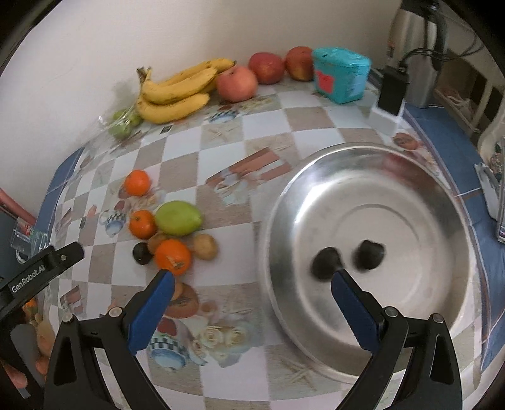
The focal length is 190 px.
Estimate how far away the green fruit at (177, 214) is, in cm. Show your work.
Physical span ≈ 3.9 cm
Opposite edges: (173, 200), (183, 236)
Span in pixels = √((183 - 173)² + (236 - 200)²) = 37 px
Depth = focal length × physical span / span in pixels = 190 × 3.9 / 37 = 20.0 cm
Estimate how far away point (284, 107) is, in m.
0.28
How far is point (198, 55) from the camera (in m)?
0.31
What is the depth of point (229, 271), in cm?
18.4
